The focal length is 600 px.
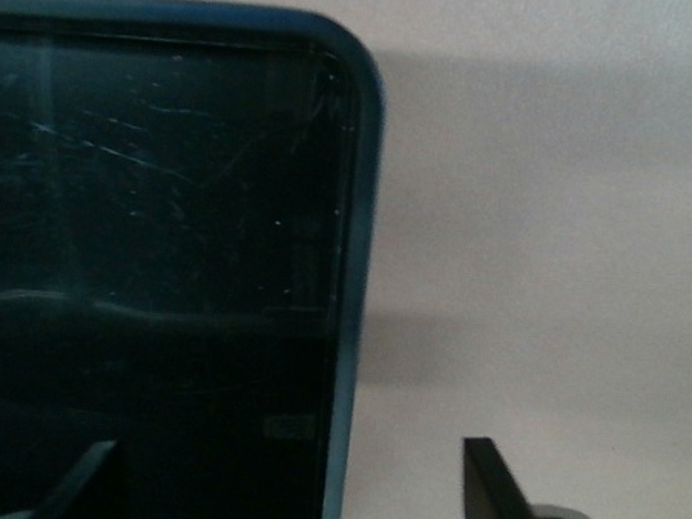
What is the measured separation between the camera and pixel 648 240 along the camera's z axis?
20.5 cm

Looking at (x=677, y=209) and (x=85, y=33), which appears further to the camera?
(x=677, y=209)

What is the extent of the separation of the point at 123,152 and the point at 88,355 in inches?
3.28

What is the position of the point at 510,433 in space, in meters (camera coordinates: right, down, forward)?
(0.065, 0.069, 0.238)

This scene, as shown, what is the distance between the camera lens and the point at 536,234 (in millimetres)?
207

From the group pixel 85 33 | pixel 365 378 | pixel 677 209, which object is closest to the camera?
pixel 85 33

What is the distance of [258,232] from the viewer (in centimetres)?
20.4

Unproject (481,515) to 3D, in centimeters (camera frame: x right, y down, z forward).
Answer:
(3.0, 5.6, 13.3)

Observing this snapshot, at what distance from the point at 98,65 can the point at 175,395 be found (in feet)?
0.408

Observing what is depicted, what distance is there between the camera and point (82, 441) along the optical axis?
0.796 ft

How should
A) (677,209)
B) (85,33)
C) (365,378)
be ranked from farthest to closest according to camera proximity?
(365,378) → (677,209) → (85,33)

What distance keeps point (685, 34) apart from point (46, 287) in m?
0.233

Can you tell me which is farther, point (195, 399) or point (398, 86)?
point (195, 399)

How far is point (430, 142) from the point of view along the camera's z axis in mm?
197

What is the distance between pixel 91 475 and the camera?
131 mm

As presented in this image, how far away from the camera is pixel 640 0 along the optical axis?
0.579ft

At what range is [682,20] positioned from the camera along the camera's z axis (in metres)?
0.178

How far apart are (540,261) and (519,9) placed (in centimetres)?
8.4

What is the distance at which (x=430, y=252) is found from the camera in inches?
8.32

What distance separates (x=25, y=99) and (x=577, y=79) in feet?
0.588

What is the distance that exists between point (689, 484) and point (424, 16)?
20.9 centimetres

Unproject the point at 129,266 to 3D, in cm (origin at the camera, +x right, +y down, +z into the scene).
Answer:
(-7.8, 0.2, 21.3)
